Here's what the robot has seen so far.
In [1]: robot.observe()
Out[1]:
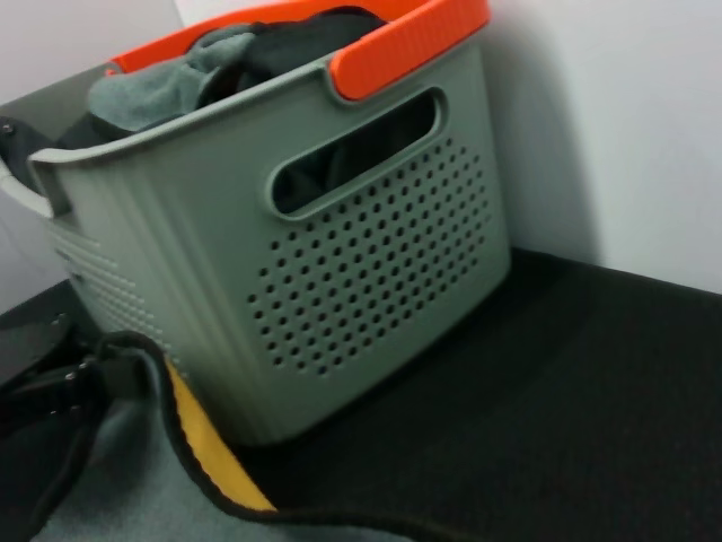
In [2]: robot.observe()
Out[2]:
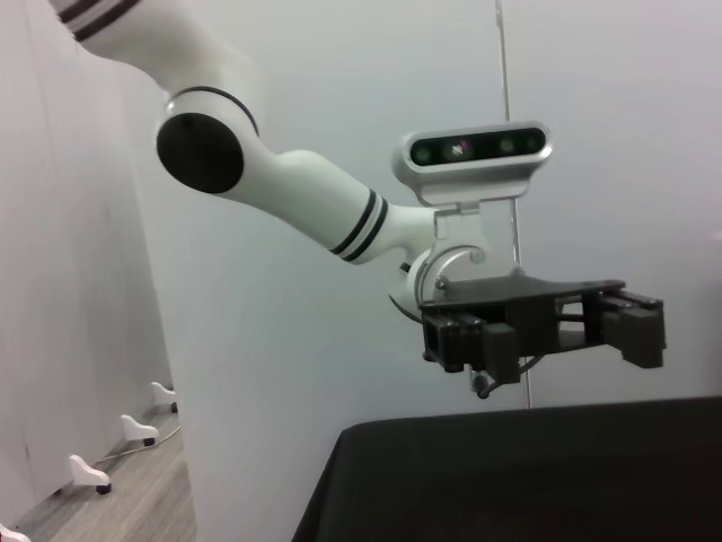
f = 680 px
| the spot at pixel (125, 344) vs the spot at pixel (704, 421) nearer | spot at pixel (704, 421) |
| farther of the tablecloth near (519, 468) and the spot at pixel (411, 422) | spot at pixel (411, 422) |
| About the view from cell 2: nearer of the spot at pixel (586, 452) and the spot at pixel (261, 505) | spot at pixel (586, 452) |
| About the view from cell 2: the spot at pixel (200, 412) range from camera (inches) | 30.2 |
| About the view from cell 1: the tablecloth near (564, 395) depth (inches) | 14.7 |
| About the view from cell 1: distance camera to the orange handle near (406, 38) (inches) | 13.8 |
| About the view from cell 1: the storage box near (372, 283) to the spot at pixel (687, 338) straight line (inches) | 7.1 |
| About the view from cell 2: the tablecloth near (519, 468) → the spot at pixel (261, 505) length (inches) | 12.6 |
